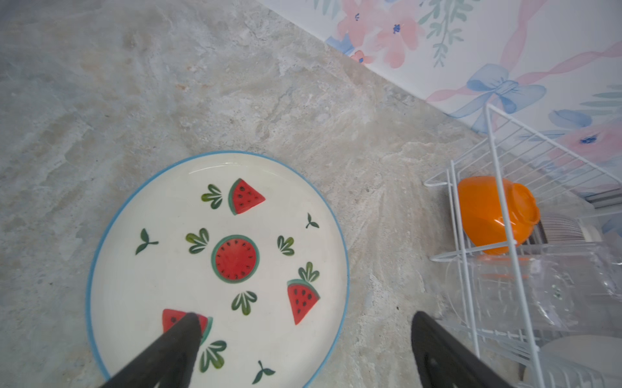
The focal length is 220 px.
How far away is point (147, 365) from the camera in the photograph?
0.213 ft

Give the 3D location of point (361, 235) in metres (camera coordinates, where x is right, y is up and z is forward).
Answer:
(0.072, -0.044, 0.281)

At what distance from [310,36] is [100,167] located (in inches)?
13.33

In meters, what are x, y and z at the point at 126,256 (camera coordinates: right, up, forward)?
(-0.133, -0.040, 0.161)

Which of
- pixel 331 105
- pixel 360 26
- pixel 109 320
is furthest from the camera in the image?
pixel 360 26

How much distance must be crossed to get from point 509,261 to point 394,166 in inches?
6.85

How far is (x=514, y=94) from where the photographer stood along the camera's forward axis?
415 mm

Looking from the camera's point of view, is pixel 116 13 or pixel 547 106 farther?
pixel 547 106

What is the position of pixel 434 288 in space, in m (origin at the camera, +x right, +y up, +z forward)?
(0.178, -0.114, 0.299)

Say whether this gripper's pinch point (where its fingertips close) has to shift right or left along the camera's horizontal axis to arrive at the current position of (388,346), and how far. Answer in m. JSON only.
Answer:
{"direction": "right", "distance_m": 0.095}

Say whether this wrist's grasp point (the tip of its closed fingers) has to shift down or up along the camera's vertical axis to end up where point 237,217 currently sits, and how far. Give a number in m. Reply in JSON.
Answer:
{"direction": "up", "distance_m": 0.035}

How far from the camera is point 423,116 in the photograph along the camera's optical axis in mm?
409

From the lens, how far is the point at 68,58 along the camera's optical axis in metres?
0.217

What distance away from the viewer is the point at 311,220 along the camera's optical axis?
236mm

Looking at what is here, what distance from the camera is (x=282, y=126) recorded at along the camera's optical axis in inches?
11.25

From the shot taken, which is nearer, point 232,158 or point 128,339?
point 128,339

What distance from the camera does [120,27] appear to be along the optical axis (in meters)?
0.245

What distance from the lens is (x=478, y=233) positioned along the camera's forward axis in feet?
1.004

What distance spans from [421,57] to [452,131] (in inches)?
5.72

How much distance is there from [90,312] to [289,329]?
140mm

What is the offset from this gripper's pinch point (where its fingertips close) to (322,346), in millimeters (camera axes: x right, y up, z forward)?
(15, -71, 99)

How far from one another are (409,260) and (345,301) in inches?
5.42

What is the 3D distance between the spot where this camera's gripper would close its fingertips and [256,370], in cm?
11.7

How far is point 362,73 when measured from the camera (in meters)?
0.380

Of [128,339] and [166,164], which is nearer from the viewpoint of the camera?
[128,339]

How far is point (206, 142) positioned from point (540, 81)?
0.563 metres

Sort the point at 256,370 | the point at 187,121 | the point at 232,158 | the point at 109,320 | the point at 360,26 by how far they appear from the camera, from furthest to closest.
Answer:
the point at 360,26 → the point at 187,121 → the point at 232,158 → the point at 256,370 → the point at 109,320
